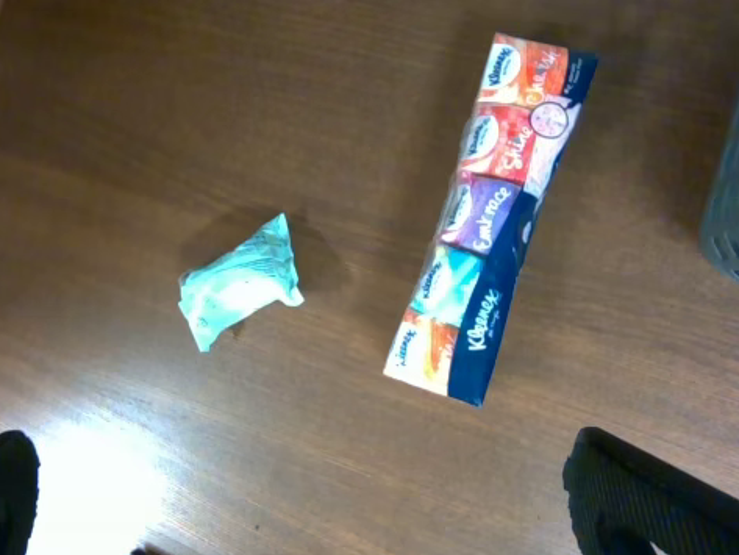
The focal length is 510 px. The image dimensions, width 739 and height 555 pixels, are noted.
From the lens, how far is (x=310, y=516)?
431mm

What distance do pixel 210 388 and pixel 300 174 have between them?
0.212 metres

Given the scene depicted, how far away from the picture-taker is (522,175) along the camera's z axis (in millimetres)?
367

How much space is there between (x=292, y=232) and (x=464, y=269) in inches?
6.49

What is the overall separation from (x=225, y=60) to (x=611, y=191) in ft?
1.186

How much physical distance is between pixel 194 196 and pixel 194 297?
107 mm

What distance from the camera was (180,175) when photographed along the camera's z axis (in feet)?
1.551

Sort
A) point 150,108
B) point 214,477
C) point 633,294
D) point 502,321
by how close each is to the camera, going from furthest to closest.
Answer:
point 150,108 → point 214,477 → point 633,294 → point 502,321

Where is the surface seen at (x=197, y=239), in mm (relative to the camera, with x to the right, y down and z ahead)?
(-162, -35, 465)

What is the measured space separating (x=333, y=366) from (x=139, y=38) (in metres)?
0.381

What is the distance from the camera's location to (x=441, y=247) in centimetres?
37.6

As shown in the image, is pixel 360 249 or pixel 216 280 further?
pixel 360 249

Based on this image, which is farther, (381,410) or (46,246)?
(46,246)

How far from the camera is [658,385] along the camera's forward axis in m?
0.400

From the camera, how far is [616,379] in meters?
0.404

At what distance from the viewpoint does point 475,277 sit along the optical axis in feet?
1.192

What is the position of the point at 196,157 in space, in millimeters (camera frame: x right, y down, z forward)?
(-166, -115, 472)

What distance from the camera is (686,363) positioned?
1.307ft

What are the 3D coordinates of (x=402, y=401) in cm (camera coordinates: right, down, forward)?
(2.6, 10.3, 42.7)

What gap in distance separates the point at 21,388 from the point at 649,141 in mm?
618

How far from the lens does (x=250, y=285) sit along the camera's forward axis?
16.29 inches

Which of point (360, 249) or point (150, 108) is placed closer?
point (360, 249)

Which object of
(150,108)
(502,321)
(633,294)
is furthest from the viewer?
(150,108)
